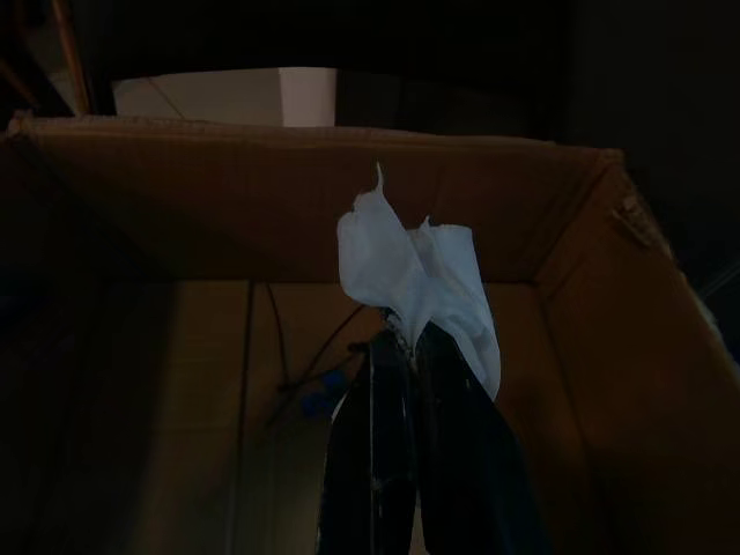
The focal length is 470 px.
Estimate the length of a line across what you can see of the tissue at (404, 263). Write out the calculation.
True span ~ 5.2 cm
Opposite edges: (340, 219), (494, 326)
Apparent span = sqrt((494 - 340)**2 + (326 - 219)**2) = 188 px
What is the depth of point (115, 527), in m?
0.305
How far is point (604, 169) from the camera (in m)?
0.332
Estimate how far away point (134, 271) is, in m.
0.387
